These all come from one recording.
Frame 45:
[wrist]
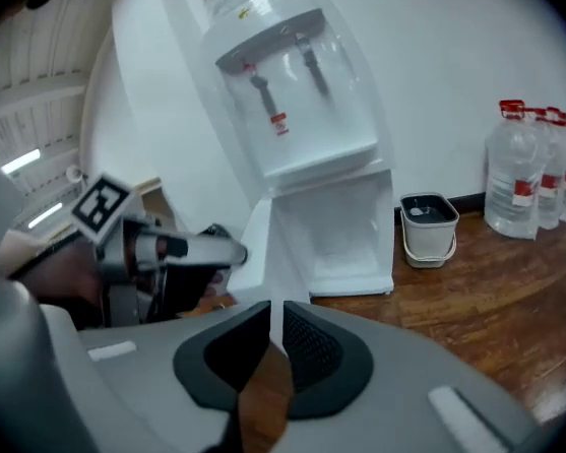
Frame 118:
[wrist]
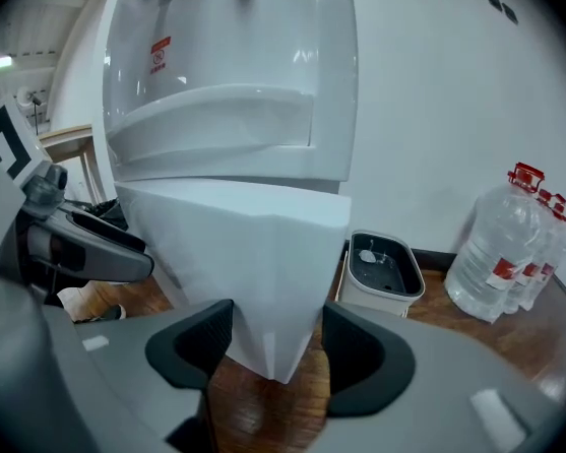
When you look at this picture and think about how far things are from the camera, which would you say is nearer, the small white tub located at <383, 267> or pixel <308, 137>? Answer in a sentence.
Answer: Of the small white tub located at <383, 267> and pixel <308, 137>, nearest the camera position is pixel <308, 137>.
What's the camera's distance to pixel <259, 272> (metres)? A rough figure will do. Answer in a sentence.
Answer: From the viewpoint of this photo, pixel <259, 272> is 0.07m away.
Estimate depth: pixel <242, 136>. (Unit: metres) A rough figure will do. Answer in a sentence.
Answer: In this image, the depth of pixel <242, 136> is roughly 0.09m.
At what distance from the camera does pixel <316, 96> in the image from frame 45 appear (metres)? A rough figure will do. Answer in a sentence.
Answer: The range from the camera to pixel <316, 96> in the image from frame 45 is 0.24m.
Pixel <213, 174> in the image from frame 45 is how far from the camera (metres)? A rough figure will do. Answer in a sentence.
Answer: Pixel <213, 174> in the image from frame 45 has a depth from the camera of 0.58m.
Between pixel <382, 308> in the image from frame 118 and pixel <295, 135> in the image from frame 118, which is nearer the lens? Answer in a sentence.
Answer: In the depth comparison of pixel <295, 135> in the image from frame 118 and pixel <382, 308> in the image from frame 118, the closer one is pixel <295, 135> in the image from frame 118.
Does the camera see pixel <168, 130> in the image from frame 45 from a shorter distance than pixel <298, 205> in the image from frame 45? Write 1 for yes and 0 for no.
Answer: 0
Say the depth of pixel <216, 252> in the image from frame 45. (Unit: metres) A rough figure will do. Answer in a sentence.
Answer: The estimated depth of pixel <216, 252> in the image from frame 45 from the camera is 0.13m.
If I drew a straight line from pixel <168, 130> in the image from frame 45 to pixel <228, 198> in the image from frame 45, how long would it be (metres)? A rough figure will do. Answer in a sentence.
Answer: Measured in 3D, the distance from pixel <168, 130> in the image from frame 45 to pixel <228, 198> in the image from frame 45 is 0.44m.
